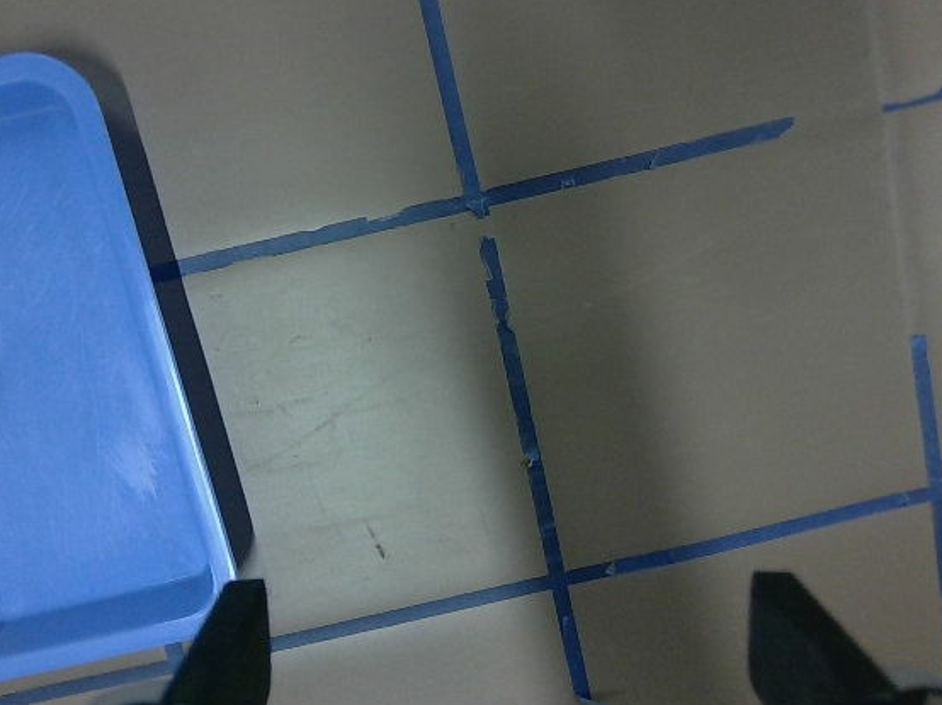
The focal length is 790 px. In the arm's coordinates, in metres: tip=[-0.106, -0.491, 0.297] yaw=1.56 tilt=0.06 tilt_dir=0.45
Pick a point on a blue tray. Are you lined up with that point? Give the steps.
Blue tray: pixel (46, 445)
Where the gripper would land: (449, 324)
Error right in the image ≈ -0.237 m
Error up in the image ≈ -0.070 m
Image right, in the arm's axes = (cos(yaw), sin(yaw)) = (cos(1.56), sin(1.56)) = (0.011, 1.000)
Image up, in the arm's axes = (-sin(yaw), cos(yaw)) = (-1.000, 0.011)
Move = error right × image right + error up × image up = -0.237 × (0.011, 1.000) + (-0.070) × (-1.000, 0.011) = (0.067, -0.238) m
New position = tip + move = (-0.106, -0.491) + (0.067, -0.238) = (-0.039, -0.729) m
Distance to move = √(0.067² + (-0.238)²) = 0.247 m
Lined up (within 0.02 m)? 0.247 ≥ 0.02, so no
